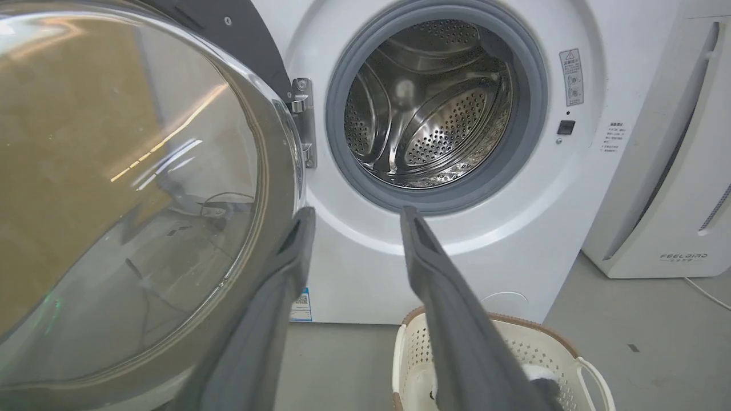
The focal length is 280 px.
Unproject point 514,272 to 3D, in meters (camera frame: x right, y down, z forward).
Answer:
(0.298, 0.144, 0.544)

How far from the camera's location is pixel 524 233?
49.8 centimetres

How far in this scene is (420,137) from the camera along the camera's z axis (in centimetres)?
81.3

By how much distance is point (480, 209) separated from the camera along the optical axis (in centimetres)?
49.9

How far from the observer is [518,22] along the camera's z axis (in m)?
0.36

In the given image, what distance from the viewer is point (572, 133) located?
1.400 ft

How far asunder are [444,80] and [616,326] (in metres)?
0.75

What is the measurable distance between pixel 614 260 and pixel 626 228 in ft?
0.34

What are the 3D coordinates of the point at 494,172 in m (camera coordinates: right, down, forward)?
(0.226, -0.047, 0.476)

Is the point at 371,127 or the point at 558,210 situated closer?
the point at 558,210

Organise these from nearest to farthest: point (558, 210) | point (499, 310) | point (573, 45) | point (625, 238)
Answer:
point (573, 45) → point (558, 210) → point (499, 310) → point (625, 238)

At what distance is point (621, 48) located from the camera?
0.35 meters

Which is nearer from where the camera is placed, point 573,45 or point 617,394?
point 573,45

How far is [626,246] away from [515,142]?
1.926 feet

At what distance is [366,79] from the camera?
0.74 metres

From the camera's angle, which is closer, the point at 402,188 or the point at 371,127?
the point at 402,188

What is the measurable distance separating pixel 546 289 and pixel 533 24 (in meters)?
0.49

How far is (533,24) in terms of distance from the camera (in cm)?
36.2

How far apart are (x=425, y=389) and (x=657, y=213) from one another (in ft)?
2.30

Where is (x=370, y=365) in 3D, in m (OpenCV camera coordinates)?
(0.016, 0.346, 0.574)

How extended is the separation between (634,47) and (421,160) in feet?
1.75

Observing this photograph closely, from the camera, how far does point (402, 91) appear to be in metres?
0.76

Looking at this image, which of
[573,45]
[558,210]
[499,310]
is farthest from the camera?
[499,310]
